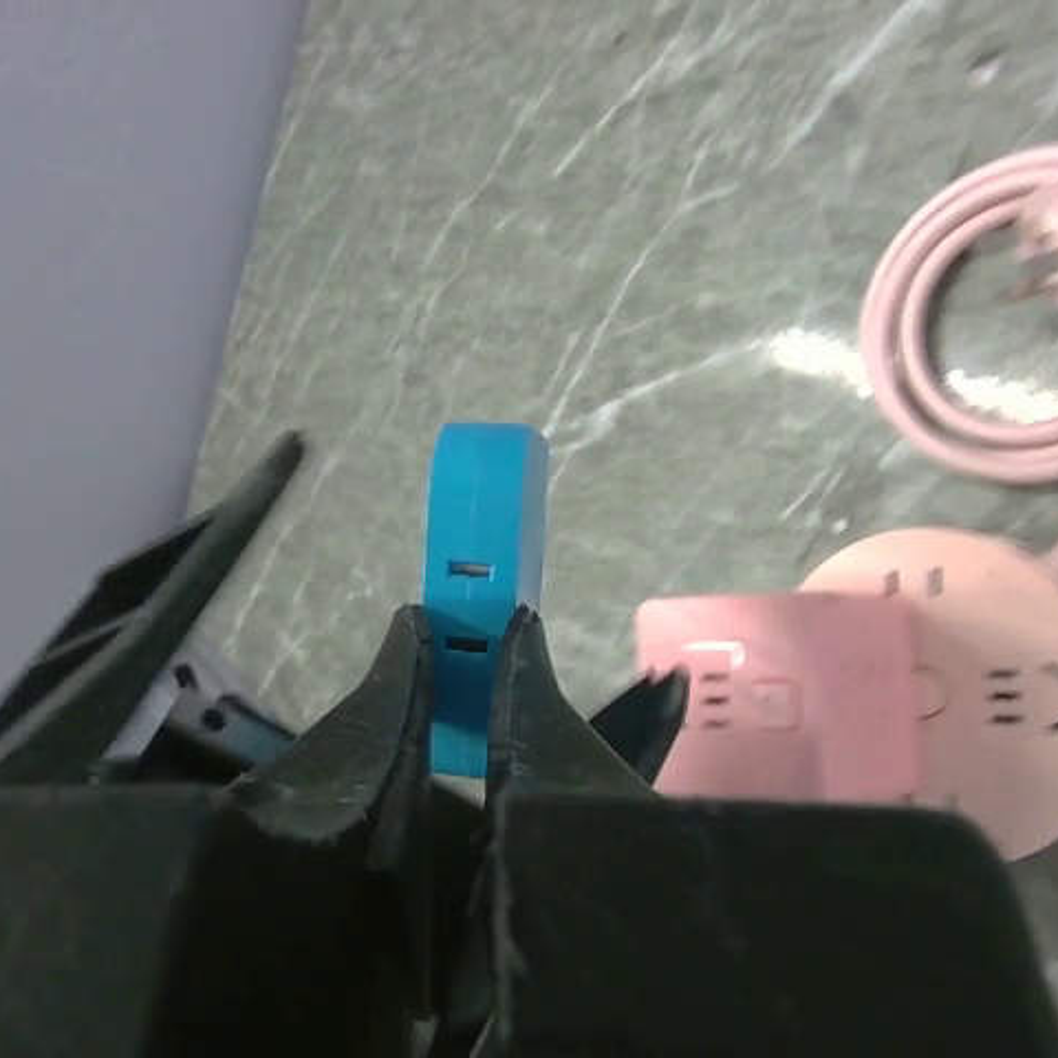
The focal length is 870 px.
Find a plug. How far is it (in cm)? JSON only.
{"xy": [483, 532], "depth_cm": 14.4}
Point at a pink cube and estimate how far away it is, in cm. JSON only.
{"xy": [774, 695], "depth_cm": 22.7}
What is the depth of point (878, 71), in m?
0.313
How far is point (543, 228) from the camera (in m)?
0.431
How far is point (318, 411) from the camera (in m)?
0.567
